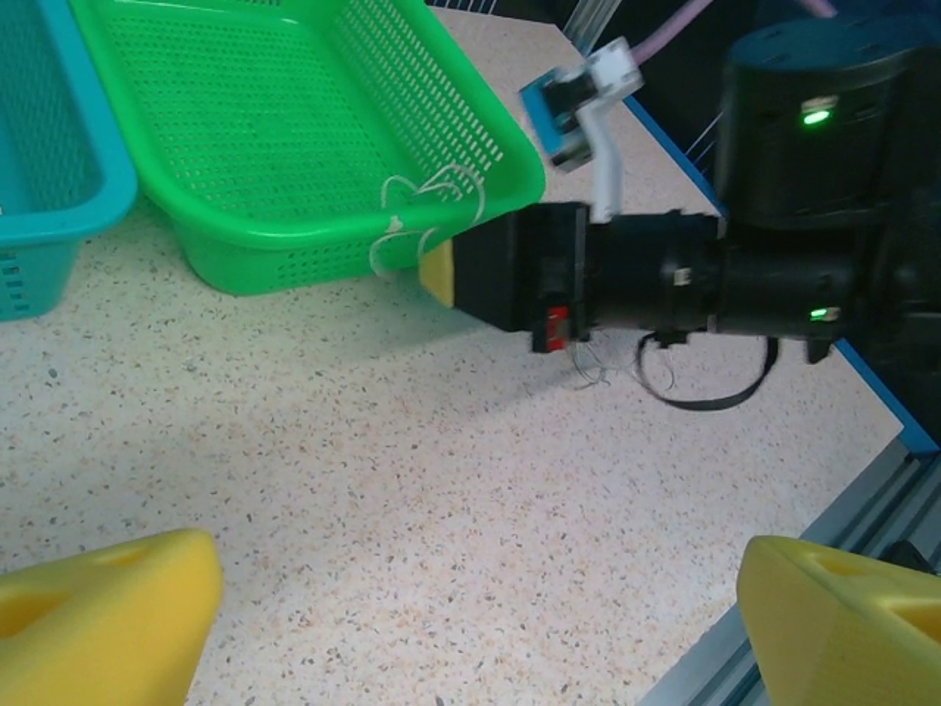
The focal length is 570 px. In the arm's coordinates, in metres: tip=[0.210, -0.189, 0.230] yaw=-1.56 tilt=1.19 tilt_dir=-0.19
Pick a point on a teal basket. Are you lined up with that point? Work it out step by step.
Teal basket: pixel (66, 172)
Spot straight below the gripper: below the image
Error right in the image ≈ -0.155 m
Error up in the image ≈ 0.208 m
Image right, in the arm's axes = (cos(yaw), sin(yaw)) = (cos(-1.56), sin(-1.56)) = (0.011, -1.000)
Image up, in the arm's axes = (-sin(yaw), cos(yaw)) = (1.000, 0.011)
Move = error right * image right + error up * image up = -0.155 * (0.011, -1.000) + 0.208 * (1.000, 0.011) = (0.206, 0.157) m
New position = tip + move = (0.210, -0.189) + (0.206, 0.157) = (0.416, -0.032) m
Distance to move = sqrt(0.206^2 + 0.157^2) = 0.259 m
Lined up (within 0.02 m)? 0.259 >= 0.02, so no
